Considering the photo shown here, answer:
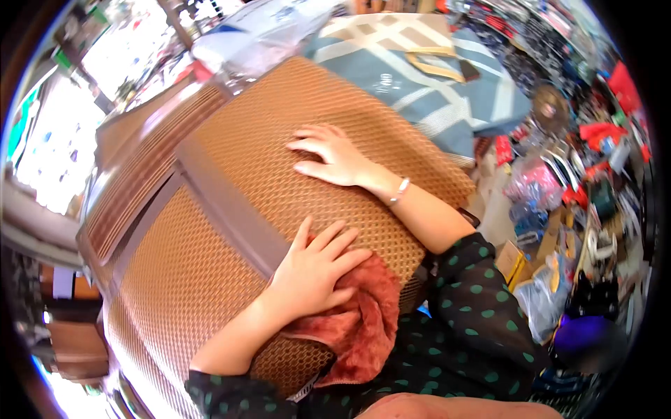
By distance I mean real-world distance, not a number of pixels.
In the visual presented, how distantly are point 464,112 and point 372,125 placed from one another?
0.716 ft

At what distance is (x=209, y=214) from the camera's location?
32.4 centimetres

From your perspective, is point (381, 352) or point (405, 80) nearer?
point (381, 352)

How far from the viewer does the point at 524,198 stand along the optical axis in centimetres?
119.7

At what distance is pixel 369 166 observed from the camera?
1.082ft

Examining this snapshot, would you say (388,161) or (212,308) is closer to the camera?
(212,308)

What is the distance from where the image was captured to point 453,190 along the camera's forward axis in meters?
0.338

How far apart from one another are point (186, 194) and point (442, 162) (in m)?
0.495

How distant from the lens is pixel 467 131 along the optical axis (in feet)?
1.176

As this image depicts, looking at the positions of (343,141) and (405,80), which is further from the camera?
(405,80)

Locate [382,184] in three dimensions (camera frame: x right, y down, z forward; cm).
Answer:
(8.2, -4.3, 32.5)

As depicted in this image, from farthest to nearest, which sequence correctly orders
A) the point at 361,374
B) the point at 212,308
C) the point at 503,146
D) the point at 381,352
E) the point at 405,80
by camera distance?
the point at 503,146 > the point at 405,80 > the point at 212,308 > the point at 381,352 > the point at 361,374

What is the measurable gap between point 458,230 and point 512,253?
3.730 feet

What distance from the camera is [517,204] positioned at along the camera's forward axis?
1295 mm

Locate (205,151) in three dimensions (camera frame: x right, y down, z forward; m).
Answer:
(-0.237, -0.116, 0.351)

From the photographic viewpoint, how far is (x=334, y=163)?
0.330 m

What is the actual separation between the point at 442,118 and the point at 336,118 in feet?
0.722

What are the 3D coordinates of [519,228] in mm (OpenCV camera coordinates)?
(1610, 139, 1275)

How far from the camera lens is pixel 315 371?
283mm

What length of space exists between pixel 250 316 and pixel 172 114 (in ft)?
1.807

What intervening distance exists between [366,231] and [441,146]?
0.230 metres

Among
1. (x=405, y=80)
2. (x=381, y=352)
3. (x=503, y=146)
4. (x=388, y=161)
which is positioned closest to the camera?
(x=381, y=352)

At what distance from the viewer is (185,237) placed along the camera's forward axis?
33.2 centimetres
